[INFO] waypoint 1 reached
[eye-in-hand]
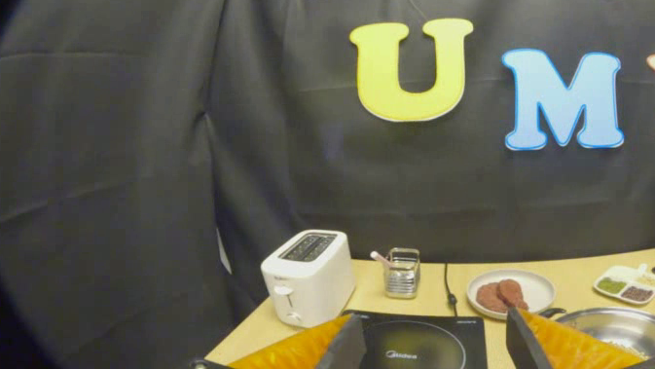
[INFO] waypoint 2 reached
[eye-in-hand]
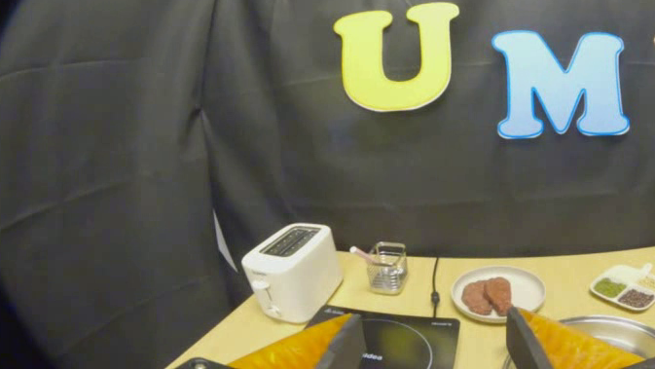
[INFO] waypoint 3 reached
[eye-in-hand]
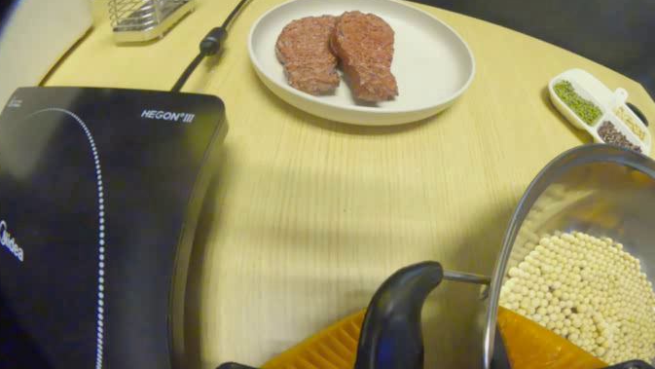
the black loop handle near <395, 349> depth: 8.8cm
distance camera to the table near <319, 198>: 19.9cm
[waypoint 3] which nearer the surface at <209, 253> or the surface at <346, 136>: the surface at <209, 253>
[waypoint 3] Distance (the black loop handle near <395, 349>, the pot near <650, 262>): 25.9cm
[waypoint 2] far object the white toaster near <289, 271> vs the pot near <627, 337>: the white toaster
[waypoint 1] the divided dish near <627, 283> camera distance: 46.8cm
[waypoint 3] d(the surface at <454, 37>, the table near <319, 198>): 24.4cm
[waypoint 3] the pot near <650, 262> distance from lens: 15.1cm
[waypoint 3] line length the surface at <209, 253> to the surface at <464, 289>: 15.7cm
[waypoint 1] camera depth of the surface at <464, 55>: 72.3cm
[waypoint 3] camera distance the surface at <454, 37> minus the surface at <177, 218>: 14.2cm
